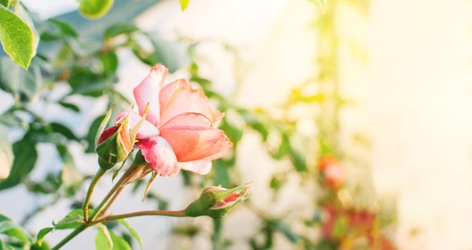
Operator: What distance separates the pale pink petal at (197, 142) from the camera?
Robot: 43.6 cm.
Operator: What distance separates the pink rose at (177, 126) from the camera?
Robot: 44.1 cm.
Operator: What distance separates the green stem at (141, 214) from the camera?
Robot: 47.6 cm.
Operator: What distance separates the point at (22, 156) from the camera?
Robot: 71.4 cm.
Operator: What distance separates the rose bud at (217, 201) from the camera?
Robot: 45.5 cm.
